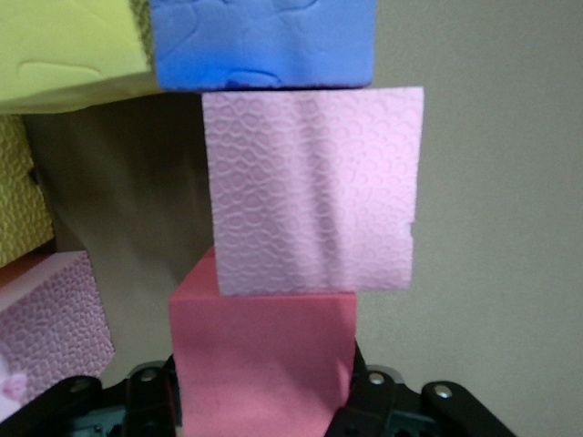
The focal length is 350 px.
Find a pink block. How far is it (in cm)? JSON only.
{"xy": [264, 361], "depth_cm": 11.1}
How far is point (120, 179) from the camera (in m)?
0.16
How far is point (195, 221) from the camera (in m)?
0.16
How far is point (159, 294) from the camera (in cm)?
17.5
